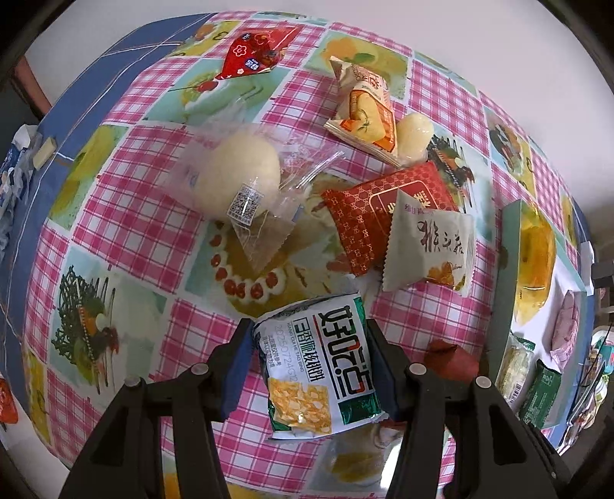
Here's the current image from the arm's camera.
Q: Quick one: depth of the point at (172, 108)?
A: The distance between the lens and the point at (172, 108) is 6.2 inches.
Q: Roughly how much farther back than the green-and-white packet near (316, 361) is the point at (471, 140)?
A: Behind the green-and-white packet near (316, 361), at a greater camera distance, sits the point at (471, 140), by 4.0 inches.
Q: is the point at (296, 118) closer than 4.4 inches to the camera
Answer yes or no.
A: No.
